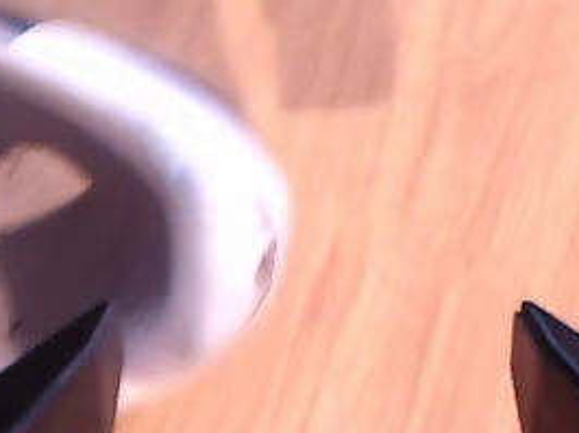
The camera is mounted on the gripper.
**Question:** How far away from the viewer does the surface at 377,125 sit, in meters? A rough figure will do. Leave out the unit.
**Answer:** 0.26

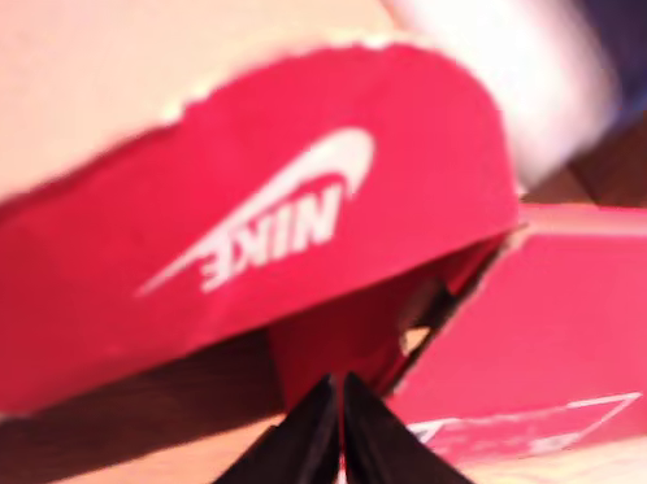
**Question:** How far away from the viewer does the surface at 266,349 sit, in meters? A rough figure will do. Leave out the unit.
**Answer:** 0.20

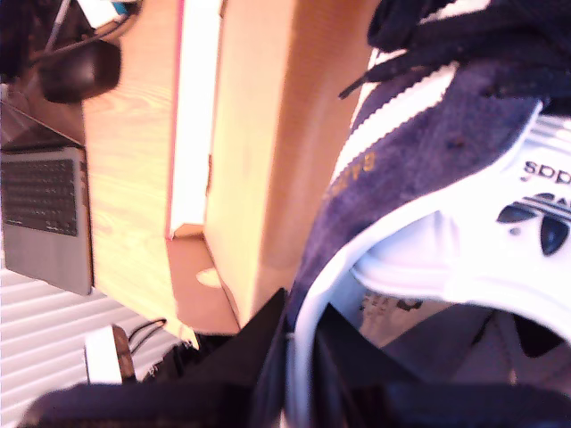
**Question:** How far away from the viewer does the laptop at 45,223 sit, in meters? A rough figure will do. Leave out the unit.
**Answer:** 0.72

